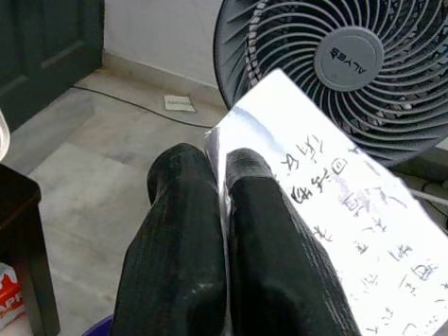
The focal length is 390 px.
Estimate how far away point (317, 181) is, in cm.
10.7
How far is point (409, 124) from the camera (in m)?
0.385
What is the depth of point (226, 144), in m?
0.106
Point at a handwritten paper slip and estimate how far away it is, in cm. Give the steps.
Location: (342, 244)
Opposite edges: (236, 105), (437, 329)
Apparent span = √((437 − 236)² + (329 − 105)²) = 301 px
Real span ≈ 7.8 cm
Distance = focal length × real span / apparent span = 390 × 7.8 / 301 = 10.1 cm
